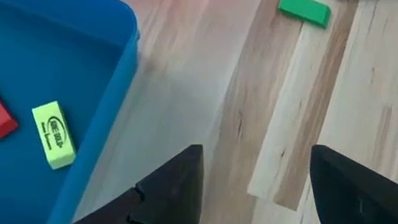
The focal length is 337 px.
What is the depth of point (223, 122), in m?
0.282
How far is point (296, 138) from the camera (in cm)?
28.6
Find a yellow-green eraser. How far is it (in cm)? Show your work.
Pixel: (52, 134)
Edge pixels: (45, 104), (64, 166)
Size in the image = √((64 − 45)² + (166 − 104)²) = 65 px
Actual size ≈ 5.1 cm
Depth = focal length × actual size / size in the image = 337 × 5.1 / 65 = 26.4 cm
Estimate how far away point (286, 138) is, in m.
0.285
